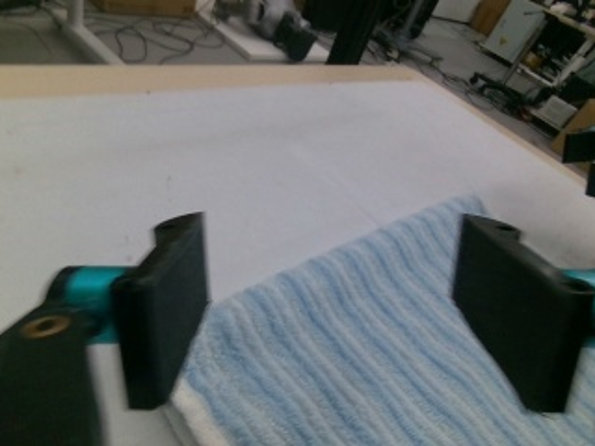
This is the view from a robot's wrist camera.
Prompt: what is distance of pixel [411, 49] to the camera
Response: Approx. 343 cm

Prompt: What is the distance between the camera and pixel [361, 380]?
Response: Approx. 17 cm

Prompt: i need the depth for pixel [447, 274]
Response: Approx. 25 cm

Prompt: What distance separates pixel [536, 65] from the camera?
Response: Approx. 388 cm

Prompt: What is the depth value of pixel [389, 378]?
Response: Approx. 18 cm

